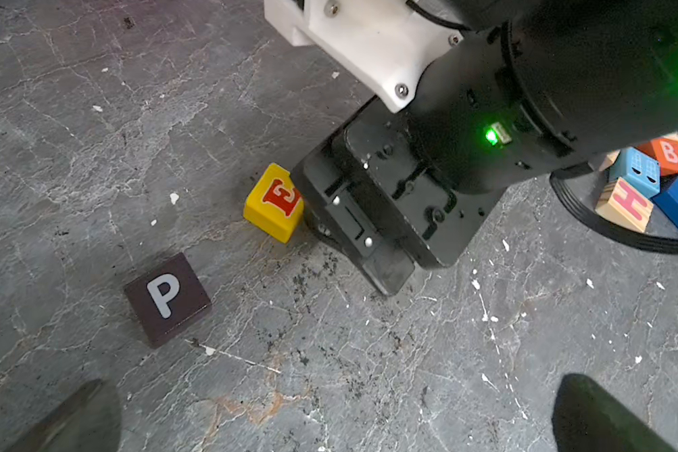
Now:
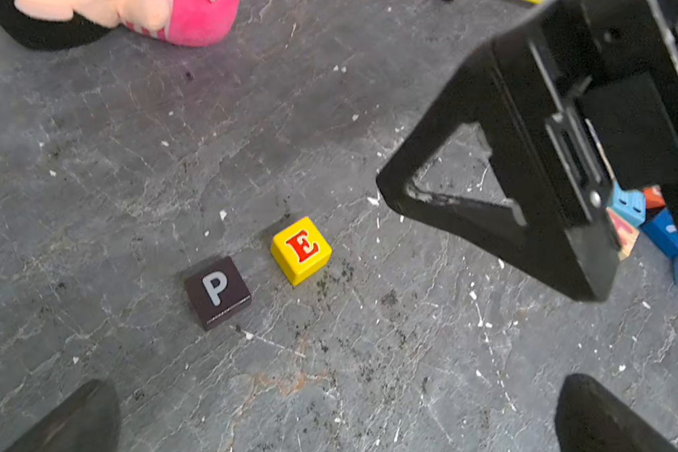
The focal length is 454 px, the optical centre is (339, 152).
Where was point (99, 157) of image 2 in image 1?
[9, 128]
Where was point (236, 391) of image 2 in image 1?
[194, 423]
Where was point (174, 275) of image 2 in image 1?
[112, 278]
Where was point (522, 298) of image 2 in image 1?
[530, 284]
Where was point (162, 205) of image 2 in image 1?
[94, 187]
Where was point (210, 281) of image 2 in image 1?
[157, 287]
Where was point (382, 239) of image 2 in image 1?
hidden
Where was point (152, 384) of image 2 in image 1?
hidden
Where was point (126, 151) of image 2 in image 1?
[46, 118]
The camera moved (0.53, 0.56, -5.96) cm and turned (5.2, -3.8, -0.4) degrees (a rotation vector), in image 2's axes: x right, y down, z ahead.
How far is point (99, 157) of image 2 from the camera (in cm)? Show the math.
In image 1: (9, 128)
Lens distortion: small
With the camera's turn undone = (9, 128) rotated by (-5.2, 3.8, 0.4) degrees = (53, 167)
Shift in x = 53 − 99 = -46 px
Pixels from centre = 53 − 339 = -286 px
Depth = (focal length × move right − pixels from centre × move ahead) ÷ shift = (454 × 0.53 − (-286) × (-5.96)) ÷ (-46) = (240.62 − 1704.56) ÷ (-46) = -1463.94 ÷ (-46) = 31.8 cm
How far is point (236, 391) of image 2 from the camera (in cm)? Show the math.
In image 1: (194, 423)
Lens distortion: small, but non-square pixels can throw off triangulation
Depth ≈ 25.7 cm
